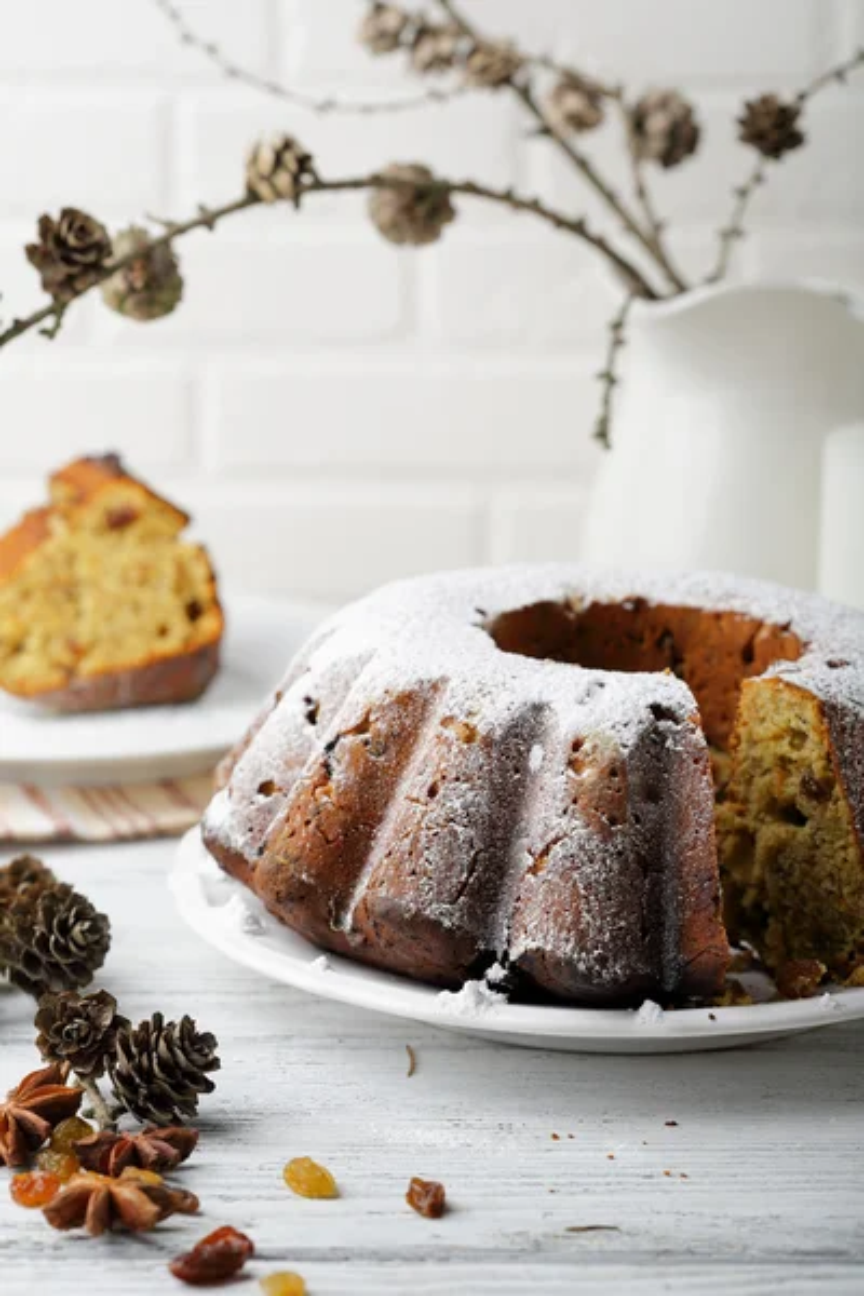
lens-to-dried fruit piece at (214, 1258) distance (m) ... 0.48
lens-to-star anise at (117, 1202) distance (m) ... 0.50
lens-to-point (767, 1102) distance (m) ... 0.55
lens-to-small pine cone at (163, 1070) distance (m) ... 0.53
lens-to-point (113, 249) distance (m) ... 0.62
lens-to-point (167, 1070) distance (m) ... 0.53
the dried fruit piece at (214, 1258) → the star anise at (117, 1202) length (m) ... 0.03
